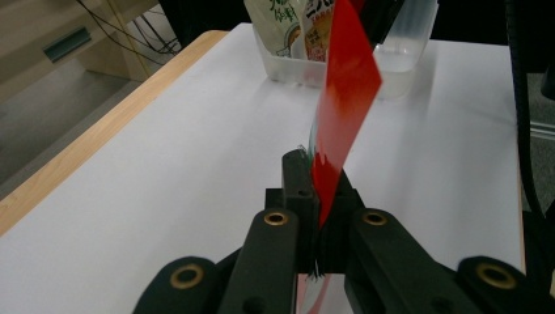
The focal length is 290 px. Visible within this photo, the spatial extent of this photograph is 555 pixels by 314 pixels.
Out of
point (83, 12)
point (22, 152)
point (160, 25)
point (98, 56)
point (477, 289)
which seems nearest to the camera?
point (477, 289)

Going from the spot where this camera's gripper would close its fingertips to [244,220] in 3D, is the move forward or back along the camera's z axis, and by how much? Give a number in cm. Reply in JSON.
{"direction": "forward", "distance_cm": 18.3}

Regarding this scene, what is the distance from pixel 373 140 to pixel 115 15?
4.988ft

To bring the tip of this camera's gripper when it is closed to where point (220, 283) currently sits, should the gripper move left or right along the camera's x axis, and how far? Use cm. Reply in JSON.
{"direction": "left", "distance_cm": 2.2}

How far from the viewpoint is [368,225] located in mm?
72

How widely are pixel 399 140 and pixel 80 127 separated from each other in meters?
1.600

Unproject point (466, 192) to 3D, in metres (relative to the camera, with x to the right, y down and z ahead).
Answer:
(0.188, 0.036, 0.282)

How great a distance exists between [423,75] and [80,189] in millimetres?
489

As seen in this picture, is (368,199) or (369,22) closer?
(369,22)

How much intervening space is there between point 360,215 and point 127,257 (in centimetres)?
28.6

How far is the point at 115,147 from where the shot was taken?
39.8cm

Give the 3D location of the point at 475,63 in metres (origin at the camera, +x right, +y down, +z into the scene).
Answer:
(0.289, -0.137, 0.412)

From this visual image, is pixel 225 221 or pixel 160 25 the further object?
pixel 160 25

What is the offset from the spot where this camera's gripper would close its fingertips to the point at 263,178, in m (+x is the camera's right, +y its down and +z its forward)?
(-0.026, 0.017, 0.215)

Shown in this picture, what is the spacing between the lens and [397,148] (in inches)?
12.93

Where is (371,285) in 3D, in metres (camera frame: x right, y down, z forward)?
(0.022, 0.031, 0.068)

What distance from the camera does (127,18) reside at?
1.437 meters

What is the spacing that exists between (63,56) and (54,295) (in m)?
1.332

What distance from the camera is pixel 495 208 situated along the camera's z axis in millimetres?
268

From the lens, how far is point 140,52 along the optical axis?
1533mm

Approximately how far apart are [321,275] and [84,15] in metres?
1.613

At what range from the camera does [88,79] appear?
5.729ft

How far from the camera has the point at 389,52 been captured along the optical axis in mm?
450

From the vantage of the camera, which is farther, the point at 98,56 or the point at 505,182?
the point at 98,56

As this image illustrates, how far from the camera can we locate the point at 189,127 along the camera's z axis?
404 millimetres

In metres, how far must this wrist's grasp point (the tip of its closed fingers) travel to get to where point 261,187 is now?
0.211

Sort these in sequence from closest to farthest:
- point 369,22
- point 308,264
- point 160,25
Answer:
point 308,264, point 369,22, point 160,25
